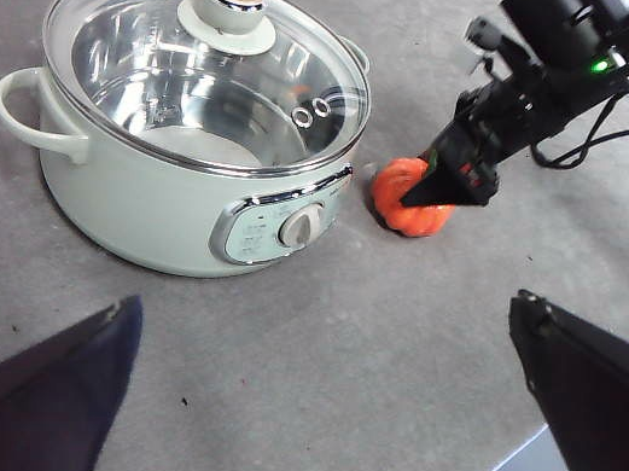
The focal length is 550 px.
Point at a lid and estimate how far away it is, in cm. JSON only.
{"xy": [197, 97], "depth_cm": 52.3}
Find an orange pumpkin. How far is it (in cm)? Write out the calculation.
Location: (414, 222)
Edge pixels: (388, 164), (431, 234)
Span in the image = √((431 - 388)² + (234 - 164)²) = 82 px
Physical span ≈ 8.2 cm
Depth = focal length × physical span / span in the image = 550 × 8.2 / 82 = 55.0 cm
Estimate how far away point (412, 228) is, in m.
0.540
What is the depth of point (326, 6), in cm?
82.3
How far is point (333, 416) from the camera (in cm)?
40.9
